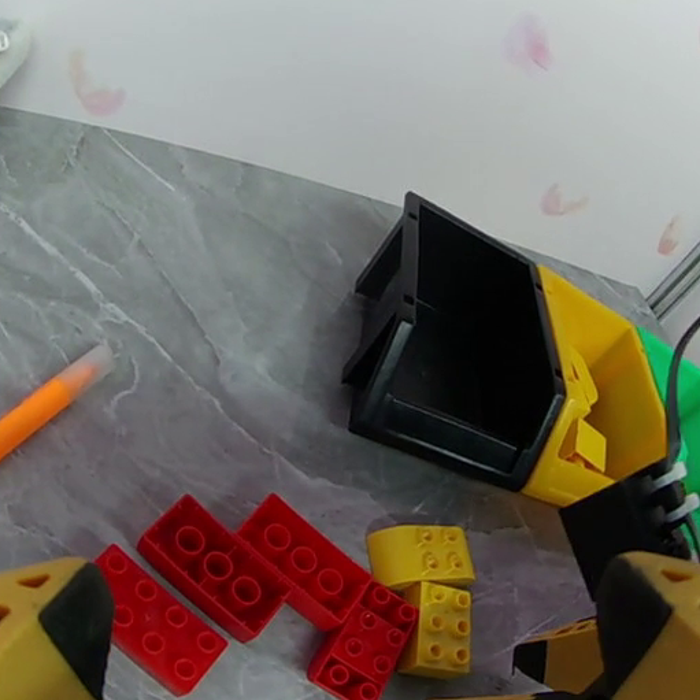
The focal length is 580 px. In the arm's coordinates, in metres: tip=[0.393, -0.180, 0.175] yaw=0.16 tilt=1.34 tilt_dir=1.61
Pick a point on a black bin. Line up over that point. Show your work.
Black bin: at (455, 350)
Where the gripper would land: (178, 688)
Gap right in the picture ≈ 0.171 m
Gap up in the picture ≈ 0.273 m
Picture right, in the arm's axes = (cos(yaw), sin(yaw)) = (cos(0.16), sin(0.16)) = (0.987, 0.159)
Picture up, in the arm's axes = (-sin(yaw), cos(yaw)) = (-0.159, 0.987)
Move = gap right × picture right + gap up × picture up = 0.171 × (0.987, 0.159) + 0.273 × (-0.159, 0.987) = (0.125, 0.297) m
New position = tip + move = (0.393, -0.180) + (0.125, 0.297) = (0.518, 0.117) m
Distance to move = √(0.125² + 0.297²) = 0.322 m
Lined up already (within 0.02 m)? 0.322 ≥ 0.02, so no
